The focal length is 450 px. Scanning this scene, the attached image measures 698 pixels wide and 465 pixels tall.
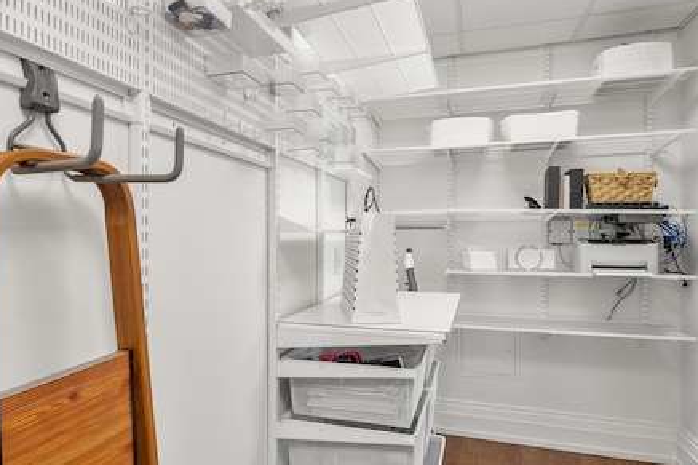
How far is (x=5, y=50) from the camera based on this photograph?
2.29ft

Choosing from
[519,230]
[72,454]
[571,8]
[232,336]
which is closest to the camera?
[72,454]

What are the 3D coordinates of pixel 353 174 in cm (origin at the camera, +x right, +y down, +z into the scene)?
(2, -34, 265)

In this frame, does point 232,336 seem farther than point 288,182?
No

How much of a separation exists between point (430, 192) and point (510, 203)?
21.0 inches

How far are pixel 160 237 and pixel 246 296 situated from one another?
1.54 feet

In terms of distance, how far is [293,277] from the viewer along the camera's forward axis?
185 cm

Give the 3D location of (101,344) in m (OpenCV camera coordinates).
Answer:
(-0.52, 0.23, 0.89)

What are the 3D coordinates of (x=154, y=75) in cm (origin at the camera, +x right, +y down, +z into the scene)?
(-46, -37, 103)

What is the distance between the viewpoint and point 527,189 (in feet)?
9.98

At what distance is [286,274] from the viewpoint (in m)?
1.79

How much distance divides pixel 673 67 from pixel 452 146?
1.24 metres

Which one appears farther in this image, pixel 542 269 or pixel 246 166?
pixel 542 269

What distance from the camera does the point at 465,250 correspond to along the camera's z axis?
3009mm

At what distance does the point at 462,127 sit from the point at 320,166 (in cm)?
106

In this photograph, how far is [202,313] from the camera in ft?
4.01

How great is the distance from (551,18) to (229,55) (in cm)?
215

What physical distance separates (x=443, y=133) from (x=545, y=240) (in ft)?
3.21

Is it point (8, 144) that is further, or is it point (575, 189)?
point (575, 189)

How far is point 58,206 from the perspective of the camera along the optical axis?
79cm

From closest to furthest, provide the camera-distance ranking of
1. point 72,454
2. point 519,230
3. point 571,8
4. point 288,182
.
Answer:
1. point 72,454
2. point 288,182
3. point 571,8
4. point 519,230

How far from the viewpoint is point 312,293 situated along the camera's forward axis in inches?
82.4

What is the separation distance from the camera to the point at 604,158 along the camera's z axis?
9.65 feet
